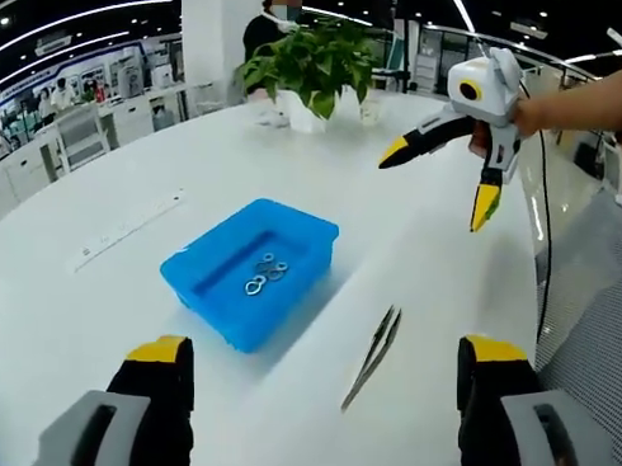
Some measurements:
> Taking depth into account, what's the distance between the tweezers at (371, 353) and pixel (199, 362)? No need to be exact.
0.16m
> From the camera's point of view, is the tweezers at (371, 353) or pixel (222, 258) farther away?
Pixel (222, 258)
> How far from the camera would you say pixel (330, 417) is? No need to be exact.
0.18m
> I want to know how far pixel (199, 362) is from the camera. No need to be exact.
0.22m
